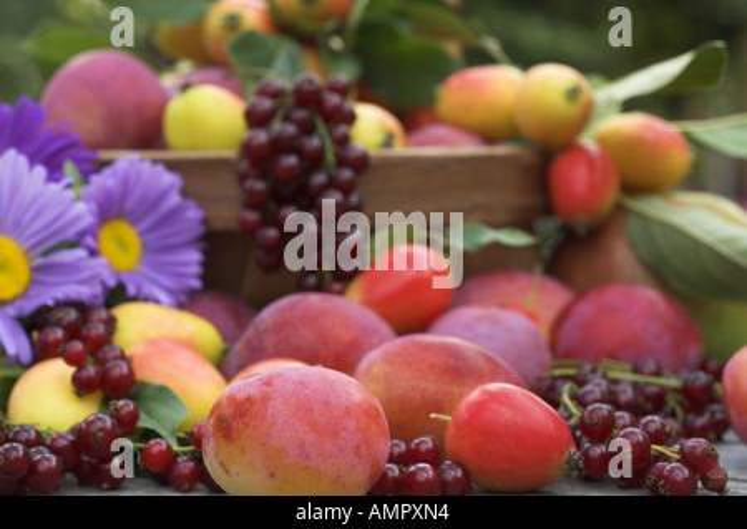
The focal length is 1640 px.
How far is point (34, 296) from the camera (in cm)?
47.6
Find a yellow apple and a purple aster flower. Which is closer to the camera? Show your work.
Yellow apple: pixel (180, 375), depth: about 45.0 cm
Purple aster flower: pixel (145, 231), depth: about 52.8 cm
Compare the depths: 45.0 < 52.8
Answer: yellow apple
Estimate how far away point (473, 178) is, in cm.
55.7
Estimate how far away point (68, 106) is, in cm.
56.6
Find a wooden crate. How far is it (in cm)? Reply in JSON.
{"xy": [379, 189], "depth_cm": 54.4}
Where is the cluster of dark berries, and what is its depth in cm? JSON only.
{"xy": [299, 166], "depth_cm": 52.6}
